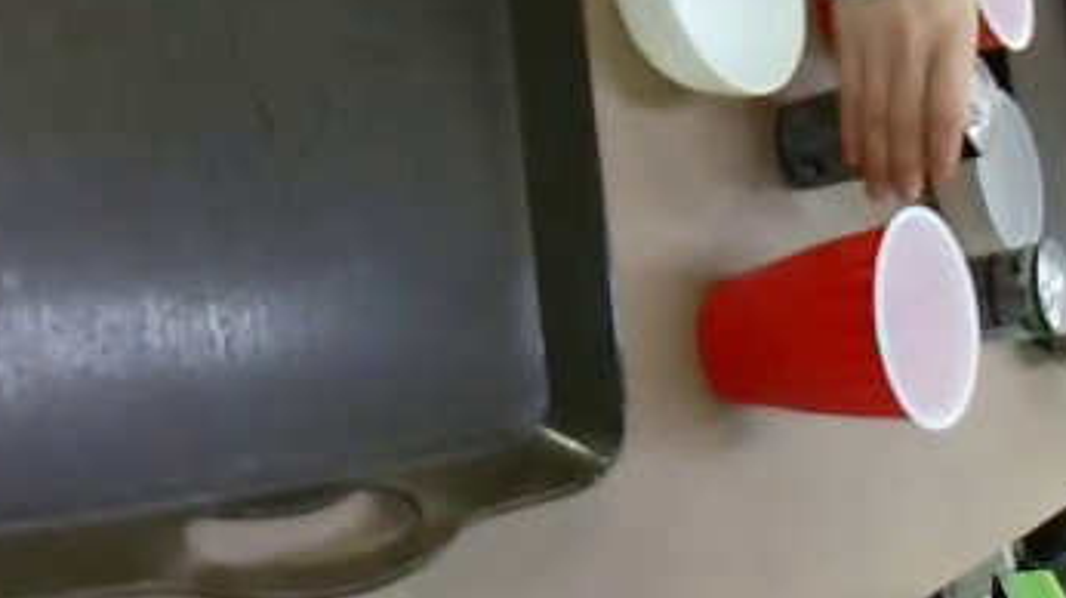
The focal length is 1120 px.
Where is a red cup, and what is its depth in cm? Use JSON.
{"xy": [851, 328], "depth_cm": 45.6}
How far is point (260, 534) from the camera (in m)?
0.326
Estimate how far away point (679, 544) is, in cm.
48.4
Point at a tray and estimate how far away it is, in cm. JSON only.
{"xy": [223, 214], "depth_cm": 33.6}
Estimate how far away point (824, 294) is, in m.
0.470
